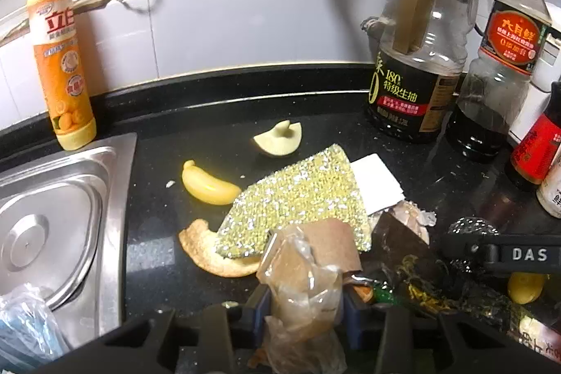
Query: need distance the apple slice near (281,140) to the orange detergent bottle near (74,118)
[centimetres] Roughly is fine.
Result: 25
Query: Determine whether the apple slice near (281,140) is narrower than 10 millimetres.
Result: No.
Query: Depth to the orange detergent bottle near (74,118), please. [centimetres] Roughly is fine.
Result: 26
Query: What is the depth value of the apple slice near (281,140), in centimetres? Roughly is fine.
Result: 29
